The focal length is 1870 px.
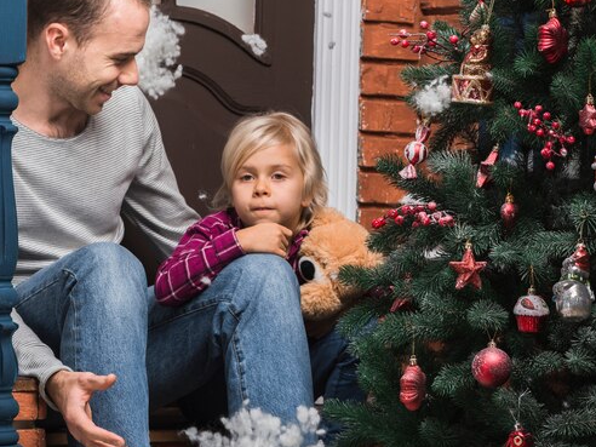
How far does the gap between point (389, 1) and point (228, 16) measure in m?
0.43

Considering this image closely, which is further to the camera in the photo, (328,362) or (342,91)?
(342,91)

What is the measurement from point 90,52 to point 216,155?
1.25 metres

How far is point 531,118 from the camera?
3046 millimetres

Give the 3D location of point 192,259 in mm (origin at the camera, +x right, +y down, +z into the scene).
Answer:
(-194, 66, 3412)

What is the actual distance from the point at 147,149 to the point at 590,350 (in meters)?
1.20

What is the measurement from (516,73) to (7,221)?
0.91 m

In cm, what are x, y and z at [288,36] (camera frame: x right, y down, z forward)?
(-2, -48, 476)

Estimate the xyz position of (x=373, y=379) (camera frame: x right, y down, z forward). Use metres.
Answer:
(0.13, 0.28, 3.30)

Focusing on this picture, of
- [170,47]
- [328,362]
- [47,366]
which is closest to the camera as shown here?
[47,366]

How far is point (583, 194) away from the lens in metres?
3.05

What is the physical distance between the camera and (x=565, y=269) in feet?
9.71

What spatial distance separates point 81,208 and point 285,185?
40 cm

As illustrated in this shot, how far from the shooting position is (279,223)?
365 cm

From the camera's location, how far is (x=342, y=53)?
4.79m

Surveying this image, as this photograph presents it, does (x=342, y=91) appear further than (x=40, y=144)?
Yes

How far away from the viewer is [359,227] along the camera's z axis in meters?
3.68

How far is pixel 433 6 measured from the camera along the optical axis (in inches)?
190

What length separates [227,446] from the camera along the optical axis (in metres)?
3.36

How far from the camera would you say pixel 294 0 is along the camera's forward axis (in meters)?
4.75

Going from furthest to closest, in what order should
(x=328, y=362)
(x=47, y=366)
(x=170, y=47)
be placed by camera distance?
1. (x=170, y=47)
2. (x=328, y=362)
3. (x=47, y=366)

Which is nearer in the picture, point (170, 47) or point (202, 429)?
point (202, 429)

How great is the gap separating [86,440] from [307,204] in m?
0.93
